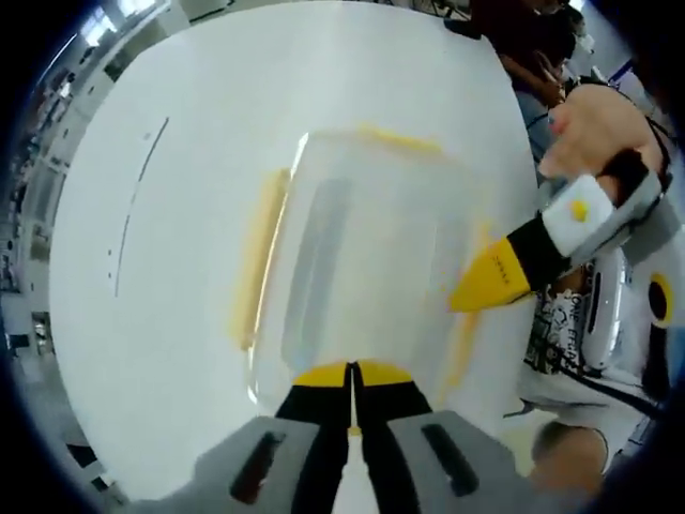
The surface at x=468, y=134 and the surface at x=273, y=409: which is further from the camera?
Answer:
surface at x=468, y=134
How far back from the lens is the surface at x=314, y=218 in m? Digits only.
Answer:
0.217
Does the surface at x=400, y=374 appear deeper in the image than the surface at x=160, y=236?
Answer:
No
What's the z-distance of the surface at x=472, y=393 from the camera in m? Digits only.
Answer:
0.199
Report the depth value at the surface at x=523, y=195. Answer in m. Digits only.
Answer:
0.223
